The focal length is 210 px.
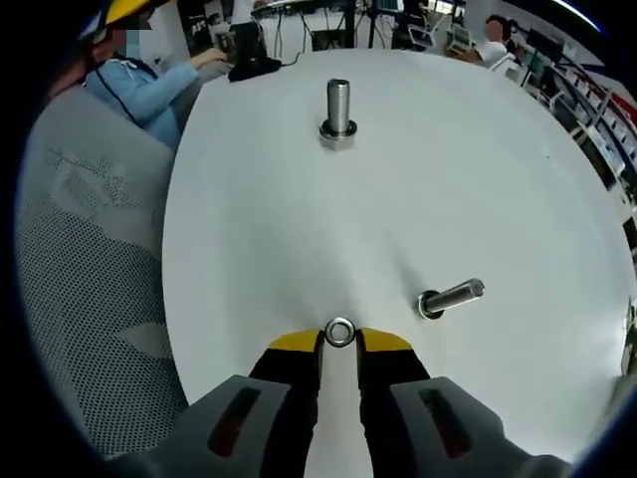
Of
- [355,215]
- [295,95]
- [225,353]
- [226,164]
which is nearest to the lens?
[225,353]

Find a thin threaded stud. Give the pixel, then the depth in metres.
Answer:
(453, 296), 0.087 metres

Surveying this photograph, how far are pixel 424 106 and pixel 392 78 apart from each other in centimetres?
10.8

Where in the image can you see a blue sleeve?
(149, 85)

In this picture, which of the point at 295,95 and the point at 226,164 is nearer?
the point at 226,164

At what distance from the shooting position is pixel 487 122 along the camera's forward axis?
0.773 feet

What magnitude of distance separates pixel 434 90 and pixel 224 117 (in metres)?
0.349

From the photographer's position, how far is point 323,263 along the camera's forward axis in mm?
143

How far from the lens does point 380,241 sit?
14.9 centimetres

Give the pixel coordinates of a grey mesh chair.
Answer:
[85,259]

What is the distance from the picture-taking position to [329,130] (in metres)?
0.180

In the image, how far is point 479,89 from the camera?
12.42 inches

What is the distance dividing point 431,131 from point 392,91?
112 mm

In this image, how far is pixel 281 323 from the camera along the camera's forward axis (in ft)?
0.412

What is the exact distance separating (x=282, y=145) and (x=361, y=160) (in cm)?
8.3

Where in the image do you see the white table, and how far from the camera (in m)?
(478,149), 0.200 m

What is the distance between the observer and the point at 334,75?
28.6 centimetres

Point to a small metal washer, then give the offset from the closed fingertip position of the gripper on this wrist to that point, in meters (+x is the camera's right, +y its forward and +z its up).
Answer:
[339, 331], offset (-0.007, -0.006, -0.003)

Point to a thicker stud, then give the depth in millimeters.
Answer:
(338, 105), 153 millimeters

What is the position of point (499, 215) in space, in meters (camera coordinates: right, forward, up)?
(0.164, 0.158, 0.022)

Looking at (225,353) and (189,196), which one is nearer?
(225,353)

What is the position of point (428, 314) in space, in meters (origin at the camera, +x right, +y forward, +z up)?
(0.060, 0.116, -0.048)

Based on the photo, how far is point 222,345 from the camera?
0.117 metres
